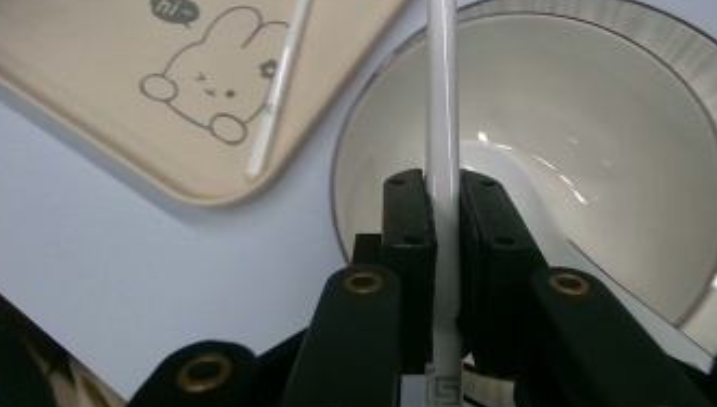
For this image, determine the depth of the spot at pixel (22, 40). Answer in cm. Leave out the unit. 27.2
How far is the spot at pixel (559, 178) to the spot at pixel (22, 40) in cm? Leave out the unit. 29.4
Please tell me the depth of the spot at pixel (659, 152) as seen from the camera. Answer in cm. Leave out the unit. 19.6
